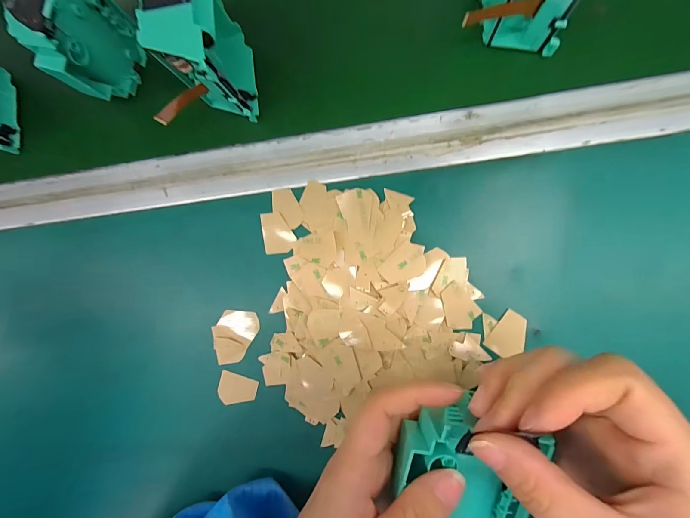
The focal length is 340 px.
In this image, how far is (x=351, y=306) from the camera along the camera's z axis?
23.1 cm

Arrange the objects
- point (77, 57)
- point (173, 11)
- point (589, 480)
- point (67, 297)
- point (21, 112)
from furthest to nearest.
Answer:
point (67, 297), point (21, 112), point (77, 57), point (173, 11), point (589, 480)

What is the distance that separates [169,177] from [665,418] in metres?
0.31

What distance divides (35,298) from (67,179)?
174mm

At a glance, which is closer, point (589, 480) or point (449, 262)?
point (589, 480)

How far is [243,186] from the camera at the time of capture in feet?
0.82

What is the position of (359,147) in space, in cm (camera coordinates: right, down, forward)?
(1.1, -8.0, 24.1)

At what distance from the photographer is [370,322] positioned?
0.750 feet

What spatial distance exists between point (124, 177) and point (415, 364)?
0.26 metres

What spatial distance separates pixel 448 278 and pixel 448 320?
2.8 centimetres

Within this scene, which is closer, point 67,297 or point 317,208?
point 317,208

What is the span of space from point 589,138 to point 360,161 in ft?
0.49

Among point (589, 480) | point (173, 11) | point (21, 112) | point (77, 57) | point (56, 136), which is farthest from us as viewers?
point (56, 136)

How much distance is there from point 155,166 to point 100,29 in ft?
0.31

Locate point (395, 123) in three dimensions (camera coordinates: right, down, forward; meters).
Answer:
(0.036, -0.096, 0.239)

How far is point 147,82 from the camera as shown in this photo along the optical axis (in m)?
0.28

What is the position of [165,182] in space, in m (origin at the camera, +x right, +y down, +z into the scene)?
(-0.139, -0.060, 0.262)

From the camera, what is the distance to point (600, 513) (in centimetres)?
11.9

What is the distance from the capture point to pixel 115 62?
24.7 centimetres

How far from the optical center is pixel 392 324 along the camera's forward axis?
22.7 centimetres

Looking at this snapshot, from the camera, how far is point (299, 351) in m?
0.24

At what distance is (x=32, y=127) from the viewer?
0.958 feet

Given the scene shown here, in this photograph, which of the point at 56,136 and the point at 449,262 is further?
the point at 56,136
